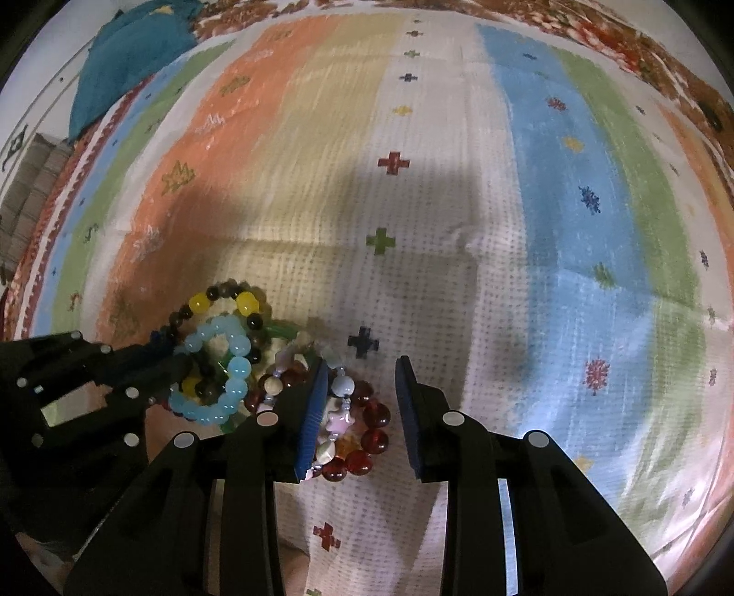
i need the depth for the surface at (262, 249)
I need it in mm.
Approximately 164mm.

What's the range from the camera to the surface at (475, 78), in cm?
Somewhere near 18.6cm.

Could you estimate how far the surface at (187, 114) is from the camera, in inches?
Around 8.8in.

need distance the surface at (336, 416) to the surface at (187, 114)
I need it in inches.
My estimate is 13.6in.

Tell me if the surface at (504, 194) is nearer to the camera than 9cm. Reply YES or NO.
NO.

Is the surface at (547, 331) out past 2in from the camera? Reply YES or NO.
YES.

